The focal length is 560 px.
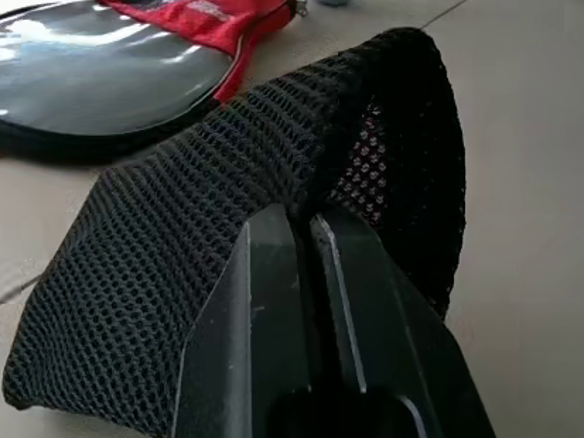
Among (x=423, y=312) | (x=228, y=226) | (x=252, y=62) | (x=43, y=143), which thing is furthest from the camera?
(x=252, y=62)

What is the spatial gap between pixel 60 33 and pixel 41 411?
0.272m

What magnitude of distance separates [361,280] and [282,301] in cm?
1.2

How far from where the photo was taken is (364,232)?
0.084 m

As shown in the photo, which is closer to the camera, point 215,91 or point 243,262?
point 243,262

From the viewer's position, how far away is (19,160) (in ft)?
0.902

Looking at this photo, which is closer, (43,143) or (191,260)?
(191,260)

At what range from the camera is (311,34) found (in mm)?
425

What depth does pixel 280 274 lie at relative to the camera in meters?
0.070

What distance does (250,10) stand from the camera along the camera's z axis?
400 mm

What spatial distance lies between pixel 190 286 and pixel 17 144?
196mm

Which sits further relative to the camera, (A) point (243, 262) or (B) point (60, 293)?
(B) point (60, 293)

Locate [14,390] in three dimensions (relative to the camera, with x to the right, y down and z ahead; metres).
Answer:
(-0.085, 0.053, 0.166)

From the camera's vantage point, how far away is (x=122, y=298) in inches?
5.41

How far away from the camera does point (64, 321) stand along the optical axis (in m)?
0.150

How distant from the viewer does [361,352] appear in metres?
0.062

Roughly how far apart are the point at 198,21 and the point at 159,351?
30.5 cm

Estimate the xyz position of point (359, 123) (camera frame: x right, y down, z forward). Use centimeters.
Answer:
(1.3, -1.8, 10.5)

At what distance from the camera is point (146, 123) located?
0.961 ft

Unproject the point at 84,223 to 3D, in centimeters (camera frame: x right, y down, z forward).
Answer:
(-6.1, 0.2, 16.1)

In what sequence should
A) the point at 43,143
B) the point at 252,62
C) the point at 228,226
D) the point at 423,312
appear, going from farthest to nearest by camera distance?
the point at 252,62 > the point at 43,143 > the point at 228,226 > the point at 423,312

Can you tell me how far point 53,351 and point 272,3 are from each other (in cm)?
33.1
